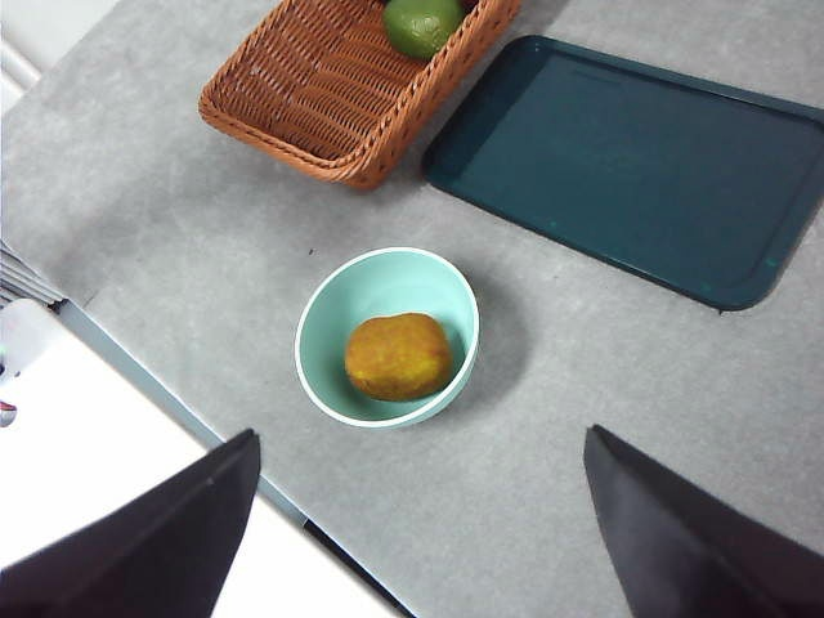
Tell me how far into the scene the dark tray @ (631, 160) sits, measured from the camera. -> About 42.0 centimetres.
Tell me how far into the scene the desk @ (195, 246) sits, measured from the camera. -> About 50.9 centimetres.
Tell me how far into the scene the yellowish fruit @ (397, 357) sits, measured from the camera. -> About 35.9 centimetres.
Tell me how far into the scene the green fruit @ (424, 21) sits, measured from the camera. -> About 46.5 centimetres.
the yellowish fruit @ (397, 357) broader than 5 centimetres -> Yes.
